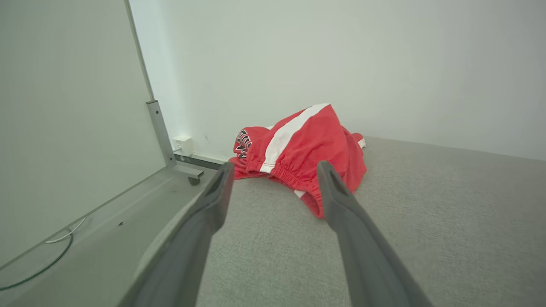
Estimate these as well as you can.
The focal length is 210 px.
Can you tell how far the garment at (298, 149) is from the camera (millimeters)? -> It's roughly 337 mm from the lens.
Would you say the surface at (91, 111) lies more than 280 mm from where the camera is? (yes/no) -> yes
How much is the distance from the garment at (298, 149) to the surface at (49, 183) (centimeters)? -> Somewhere around 75.6 cm.
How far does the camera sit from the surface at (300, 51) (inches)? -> Somewhere near 26.7 in.
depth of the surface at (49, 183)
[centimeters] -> Looks like 58.0 cm.
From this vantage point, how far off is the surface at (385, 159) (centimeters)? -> The depth is 40.1 cm.
